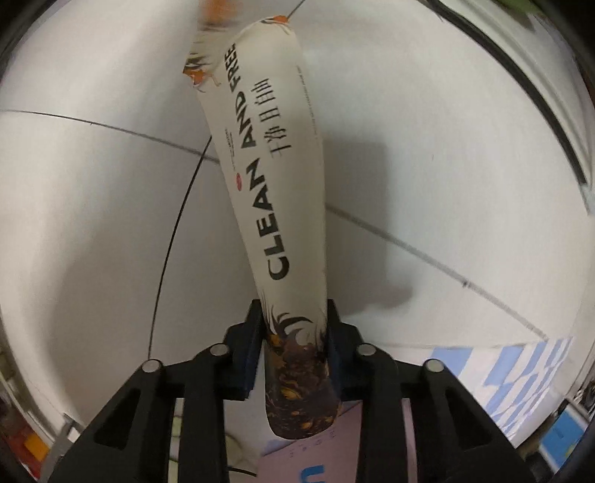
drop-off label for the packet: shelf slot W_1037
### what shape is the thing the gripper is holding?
it's long and narrow, like a slim stick.

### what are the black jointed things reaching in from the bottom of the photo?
the gripper's fingers

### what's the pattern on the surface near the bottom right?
it has a blue and white checkered pattern.

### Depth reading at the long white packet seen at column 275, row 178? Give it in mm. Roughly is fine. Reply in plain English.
The estimated depth of the long white packet seen at column 275, row 178 from the camera is 78 mm.

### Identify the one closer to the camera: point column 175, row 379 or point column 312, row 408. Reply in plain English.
Of the two, point column 175, row 379 and point column 312, row 408, the one nearest the camera is point column 175, row 379.

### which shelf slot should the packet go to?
shelf slot W_1037

